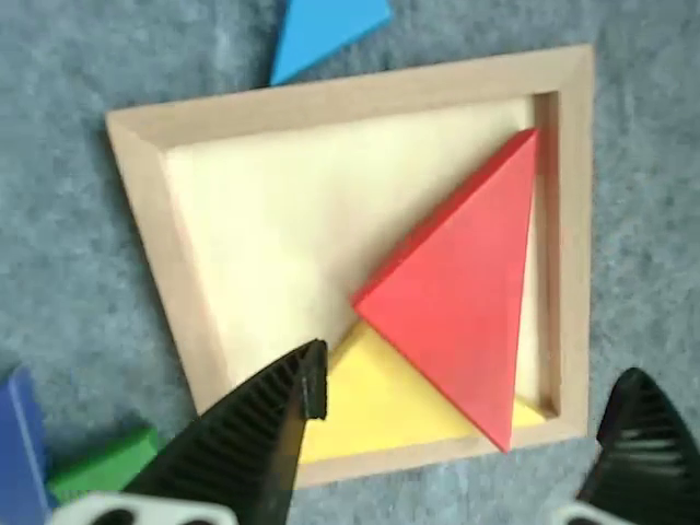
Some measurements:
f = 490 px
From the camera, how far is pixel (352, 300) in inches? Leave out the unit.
5.7
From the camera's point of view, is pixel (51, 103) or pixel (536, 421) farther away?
pixel (536, 421)
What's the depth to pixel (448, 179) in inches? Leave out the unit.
5.5
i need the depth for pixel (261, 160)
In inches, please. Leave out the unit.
5.2
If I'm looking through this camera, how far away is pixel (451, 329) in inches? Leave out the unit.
5.8
